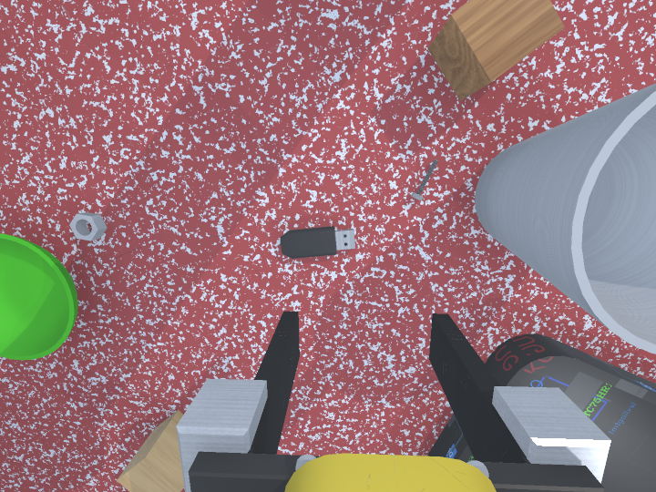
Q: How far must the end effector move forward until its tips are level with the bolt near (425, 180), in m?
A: 0.062 metres forward.
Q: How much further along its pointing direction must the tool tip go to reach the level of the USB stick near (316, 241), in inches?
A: Roughly 2.3 inches ahead of the tips.
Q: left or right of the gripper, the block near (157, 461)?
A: My answer: left.
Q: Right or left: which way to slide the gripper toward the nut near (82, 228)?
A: Left, that's it.
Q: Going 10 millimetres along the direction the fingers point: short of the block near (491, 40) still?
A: yes
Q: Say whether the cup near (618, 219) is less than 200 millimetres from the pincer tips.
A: yes
